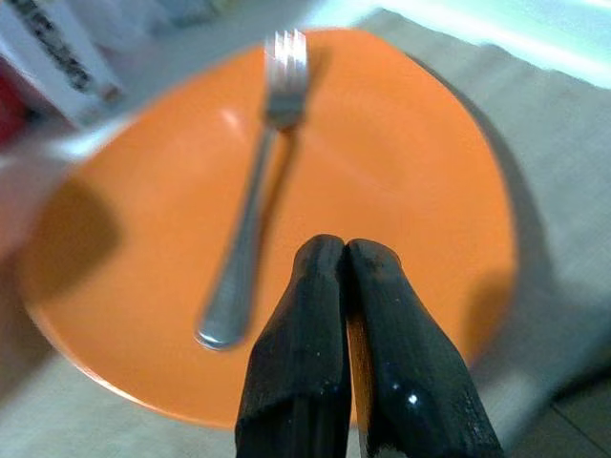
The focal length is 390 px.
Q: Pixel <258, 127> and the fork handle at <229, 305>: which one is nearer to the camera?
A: Closer: the fork handle at <229, 305>
